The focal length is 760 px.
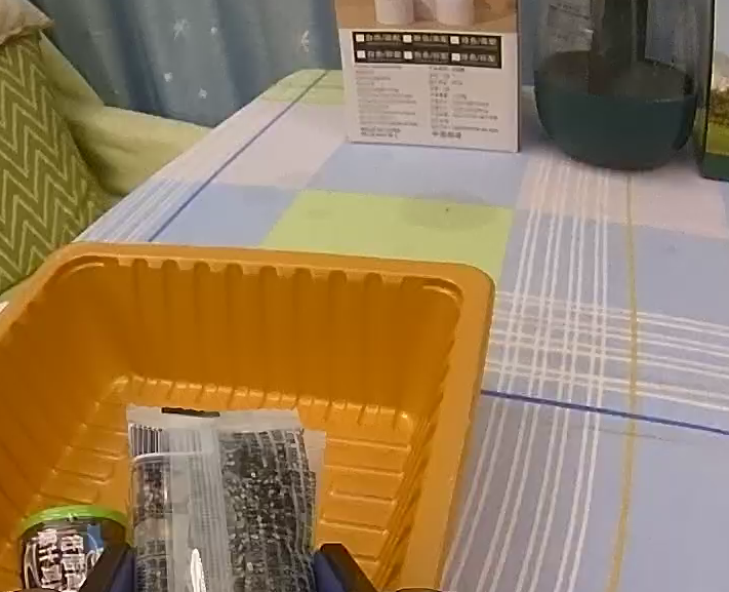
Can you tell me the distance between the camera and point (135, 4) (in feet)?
4.233

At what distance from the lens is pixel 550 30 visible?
51.7 centimetres

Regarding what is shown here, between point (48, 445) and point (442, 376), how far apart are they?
0.599ft

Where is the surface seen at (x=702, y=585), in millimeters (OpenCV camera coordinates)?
(136, 106, 264)

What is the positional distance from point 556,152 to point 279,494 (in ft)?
1.592

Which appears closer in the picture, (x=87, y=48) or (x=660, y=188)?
(x=660, y=188)

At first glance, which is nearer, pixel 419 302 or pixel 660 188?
pixel 419 302

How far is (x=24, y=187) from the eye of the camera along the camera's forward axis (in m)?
1.093

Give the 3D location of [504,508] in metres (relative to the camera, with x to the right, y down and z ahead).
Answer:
(0.059, 0.085, 0.304)

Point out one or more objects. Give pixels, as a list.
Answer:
- clear seaweed-like packet (223, 551)

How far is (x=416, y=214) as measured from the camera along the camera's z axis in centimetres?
50.2

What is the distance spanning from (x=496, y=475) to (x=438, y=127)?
0.330 meters

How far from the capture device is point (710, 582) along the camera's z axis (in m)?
0.265

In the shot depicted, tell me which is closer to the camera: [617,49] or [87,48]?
[617,49]

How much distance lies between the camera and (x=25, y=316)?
330 millimetres

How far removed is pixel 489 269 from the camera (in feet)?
1.456

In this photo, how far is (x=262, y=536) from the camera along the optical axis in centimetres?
13.6

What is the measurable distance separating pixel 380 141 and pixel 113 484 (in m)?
0.366
